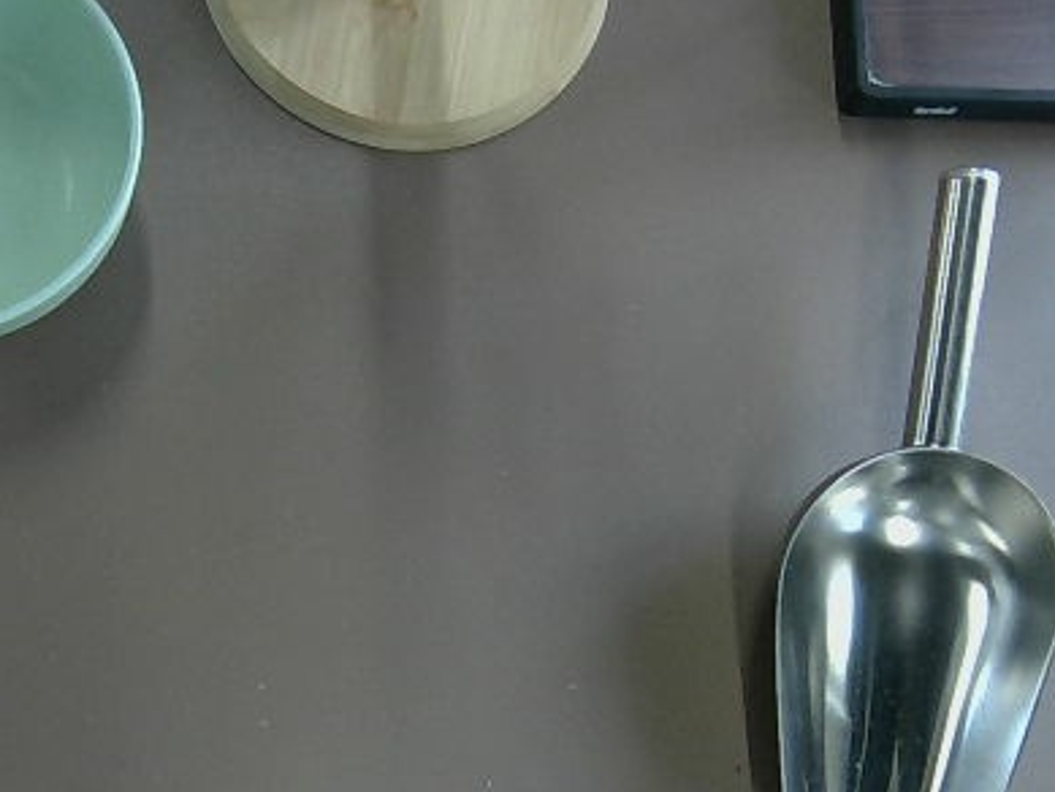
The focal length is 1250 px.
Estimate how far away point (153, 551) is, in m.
0.421
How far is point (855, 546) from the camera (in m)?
0.418
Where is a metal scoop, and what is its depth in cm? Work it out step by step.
Location: (926, 565)
Endpoints: (795, 524), (1053, 524)
Size in the image = 1053 - 795 = 258 px
Physical size ≈ 8.4 cm
Distance from the camera = focal length * physical size / size in the image = 1250 * 8.4 / 258 = 40.7 cm
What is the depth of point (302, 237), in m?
0.442
